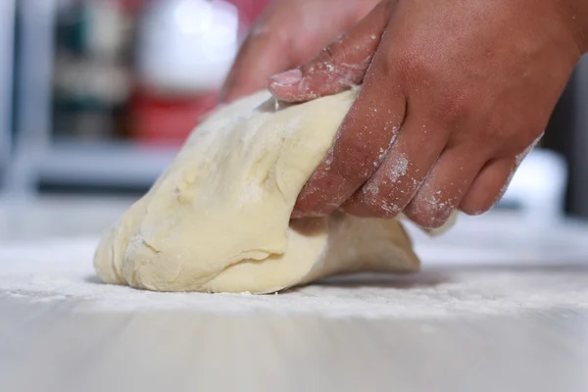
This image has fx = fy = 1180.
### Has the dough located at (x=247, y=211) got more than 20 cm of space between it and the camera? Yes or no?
yes

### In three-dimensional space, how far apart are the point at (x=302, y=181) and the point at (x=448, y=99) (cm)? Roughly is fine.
7 cm

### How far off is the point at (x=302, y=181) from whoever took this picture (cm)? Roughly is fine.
49 cm

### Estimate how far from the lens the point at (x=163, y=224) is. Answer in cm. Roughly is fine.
50 cm

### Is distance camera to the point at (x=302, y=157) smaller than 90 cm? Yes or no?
yes

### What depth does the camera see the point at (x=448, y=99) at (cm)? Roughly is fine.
47 cm

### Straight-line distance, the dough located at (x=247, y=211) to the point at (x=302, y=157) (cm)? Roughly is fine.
3 cm

